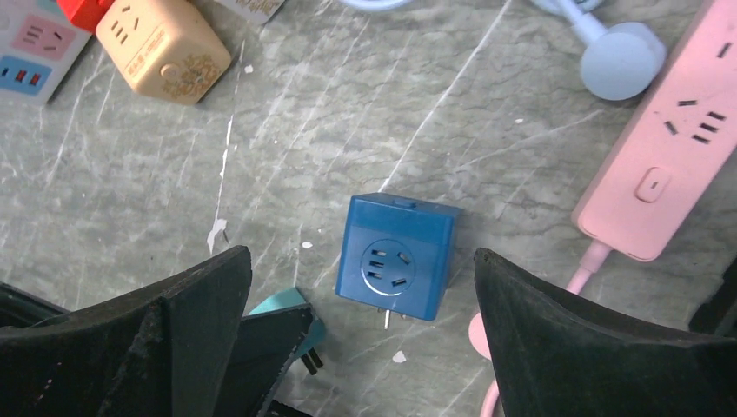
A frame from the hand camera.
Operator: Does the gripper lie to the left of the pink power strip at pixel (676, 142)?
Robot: yep
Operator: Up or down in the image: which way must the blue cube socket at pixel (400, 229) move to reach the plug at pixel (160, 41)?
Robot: up
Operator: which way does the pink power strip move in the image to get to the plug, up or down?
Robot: up
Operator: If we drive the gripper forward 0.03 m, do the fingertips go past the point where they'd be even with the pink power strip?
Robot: nope
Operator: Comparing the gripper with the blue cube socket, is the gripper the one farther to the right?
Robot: nope
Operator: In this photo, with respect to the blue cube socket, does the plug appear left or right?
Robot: left
